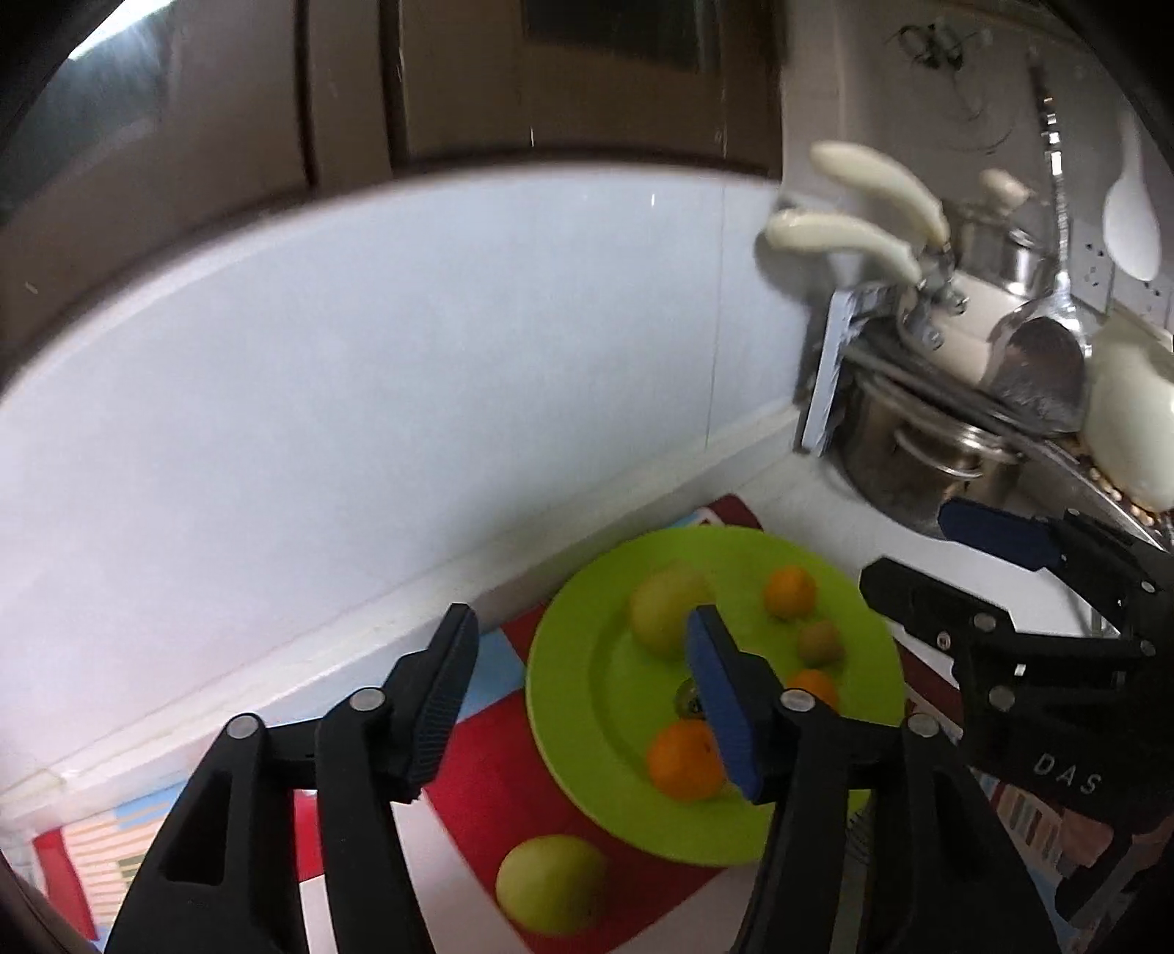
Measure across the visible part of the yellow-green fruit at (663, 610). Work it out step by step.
True span ~ 5.3 cm
Endpoints: (643, 646), (690, 566)
Apparent span = sqrt((690 - 643)**2 + (646 - 566)**2) = 93 px
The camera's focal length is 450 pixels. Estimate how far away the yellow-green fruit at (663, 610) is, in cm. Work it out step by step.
Depth = focal length * true span / apparent span = 450 * 5.3 / 93 = 25.6 cm
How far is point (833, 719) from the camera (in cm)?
6.7
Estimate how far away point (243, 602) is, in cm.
17.0
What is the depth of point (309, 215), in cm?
12.7
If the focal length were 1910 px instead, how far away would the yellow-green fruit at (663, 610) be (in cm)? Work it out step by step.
Depth = focal length * true span / apparent span = 1910 * 5.3 / 93 = 108.8 cm
